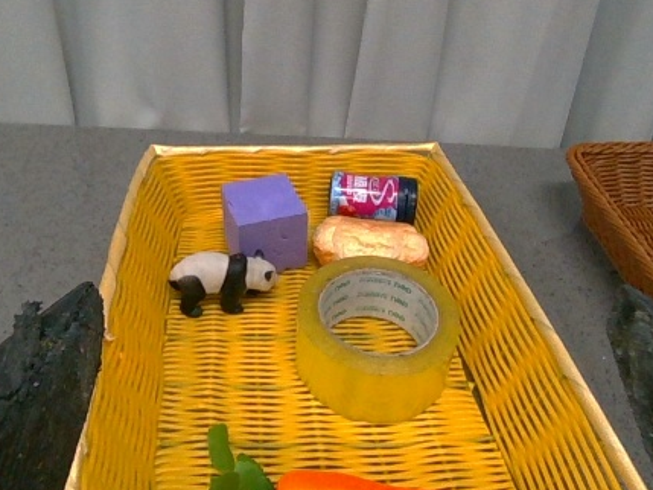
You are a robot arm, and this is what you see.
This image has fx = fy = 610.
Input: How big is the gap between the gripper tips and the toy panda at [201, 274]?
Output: approx 0.361 m
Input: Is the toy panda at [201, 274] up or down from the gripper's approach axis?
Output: down
